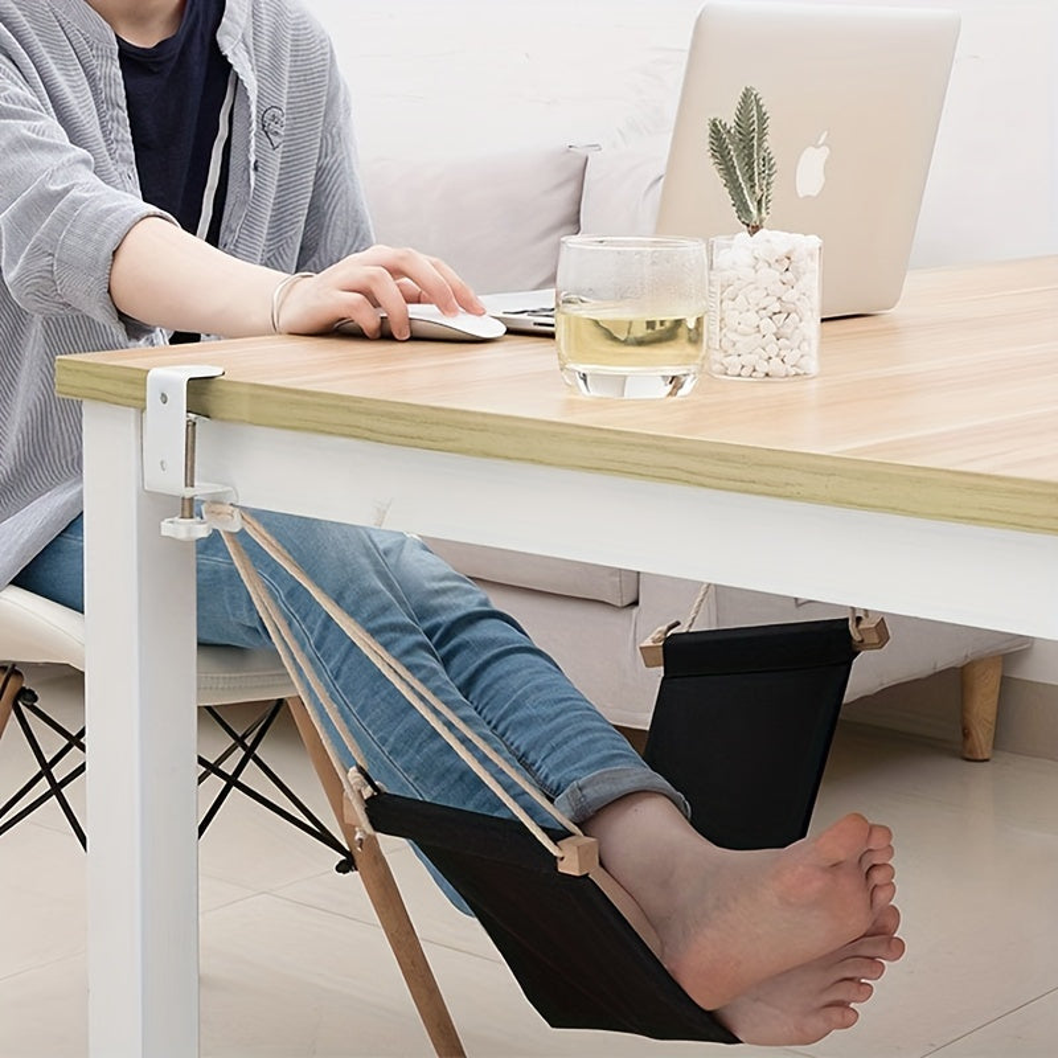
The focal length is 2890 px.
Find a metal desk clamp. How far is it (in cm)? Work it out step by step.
Pixel: (176, 447)
Opposite edges: (167, 368), (187, 538)
Span in pixels = √((187 - 167)² + (538 - 368)²) = 171 px
True span ≈ 10.1 cm
Depth = focal length · true span / span in pixels = 2890 · 10.1 / 171 = 170.7 cm
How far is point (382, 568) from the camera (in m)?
2.091
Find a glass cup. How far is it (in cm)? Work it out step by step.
Pixel: (631, 315)
Opposite edges: (624, 237), (638, 397)
Span in pixels = √((638 - 624)² + (397 - 237)²) = 161 px
True span ≈ 9.2 cm
Depth = focal length · true span / span in pixels = 2890 · 9.2 / 161 = 165.1 cm
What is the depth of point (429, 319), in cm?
187.8
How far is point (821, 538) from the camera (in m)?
1.495
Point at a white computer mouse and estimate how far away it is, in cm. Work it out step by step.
Pixel: (437, 325)
Opposite edges: (335, 324), (505, 327)
Span in pixels = √((505 - 335)² + (327 - 324)²) = 170 px
True span ≈ 11.1 cm
Depth = focal length · true span / span in pixels = 2890 · 11.1 / 170 = 188.7 cm
